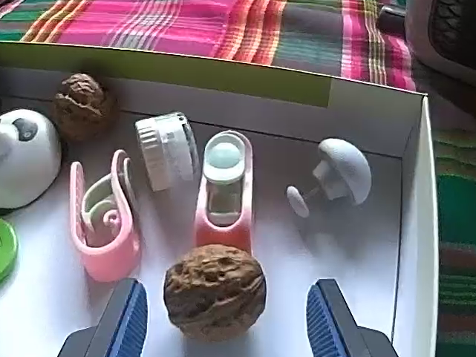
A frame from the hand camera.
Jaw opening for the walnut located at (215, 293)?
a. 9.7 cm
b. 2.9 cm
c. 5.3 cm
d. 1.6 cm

b.

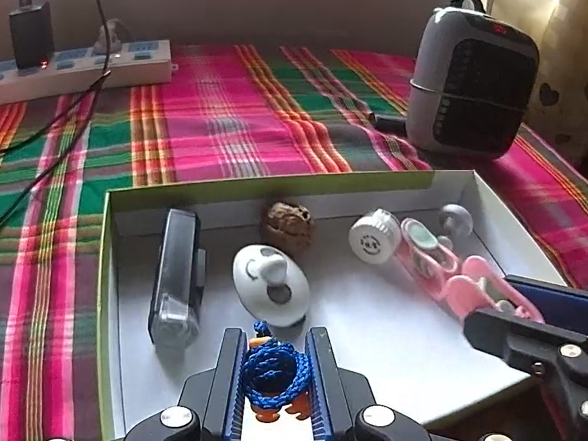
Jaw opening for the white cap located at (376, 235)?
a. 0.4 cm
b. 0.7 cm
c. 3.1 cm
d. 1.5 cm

c.

